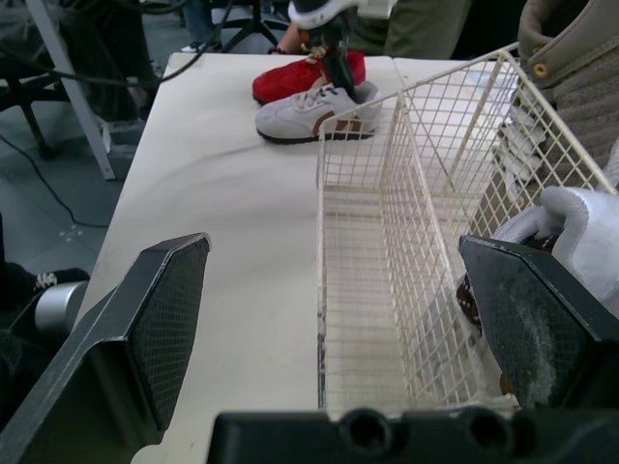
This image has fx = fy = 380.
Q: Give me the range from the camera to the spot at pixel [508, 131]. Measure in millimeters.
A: 276
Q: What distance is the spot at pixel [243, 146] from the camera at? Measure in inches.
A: 18.3
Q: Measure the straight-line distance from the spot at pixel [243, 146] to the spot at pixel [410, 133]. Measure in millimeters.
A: 230
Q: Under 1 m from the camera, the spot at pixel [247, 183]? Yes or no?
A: yes
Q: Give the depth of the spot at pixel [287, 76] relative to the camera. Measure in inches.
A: 19.9
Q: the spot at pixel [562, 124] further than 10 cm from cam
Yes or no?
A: yes
